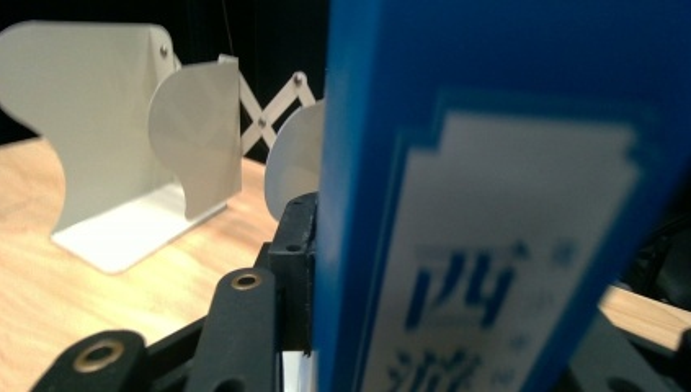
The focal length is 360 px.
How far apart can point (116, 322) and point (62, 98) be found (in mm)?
189

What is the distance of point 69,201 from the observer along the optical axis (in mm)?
316

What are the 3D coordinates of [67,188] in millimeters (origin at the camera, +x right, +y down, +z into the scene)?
(-247, -6, 312)

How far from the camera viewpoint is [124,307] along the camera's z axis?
0.259m

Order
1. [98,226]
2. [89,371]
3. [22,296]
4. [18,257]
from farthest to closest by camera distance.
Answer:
[98,226] > [18,257] > [22,296] > [89,371]

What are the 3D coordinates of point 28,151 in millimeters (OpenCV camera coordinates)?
(-404, -57, 447)

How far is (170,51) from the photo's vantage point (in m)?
0.342

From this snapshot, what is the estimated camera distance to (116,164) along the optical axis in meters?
0.347

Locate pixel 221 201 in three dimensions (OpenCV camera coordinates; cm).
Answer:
(-12.4, 0.6, 35.5)

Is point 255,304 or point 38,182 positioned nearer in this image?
point 255,304

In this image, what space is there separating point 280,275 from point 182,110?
0.799ft

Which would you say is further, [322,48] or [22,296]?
[322,48]

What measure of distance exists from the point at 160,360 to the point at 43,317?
0.259 meters

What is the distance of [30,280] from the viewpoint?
271 mm

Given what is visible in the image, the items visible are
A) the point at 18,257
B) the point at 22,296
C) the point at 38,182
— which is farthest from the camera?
the point at 38,182

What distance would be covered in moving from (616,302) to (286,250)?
0.362 metres

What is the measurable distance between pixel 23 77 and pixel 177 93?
0.373ft

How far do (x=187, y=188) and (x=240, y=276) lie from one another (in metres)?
0.261

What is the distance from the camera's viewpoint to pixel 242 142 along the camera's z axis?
35.6cm

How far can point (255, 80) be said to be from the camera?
1.547 metres

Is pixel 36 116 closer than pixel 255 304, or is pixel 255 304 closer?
pixel 255 304

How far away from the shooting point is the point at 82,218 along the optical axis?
13.02 inches

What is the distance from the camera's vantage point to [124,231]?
1.087ft
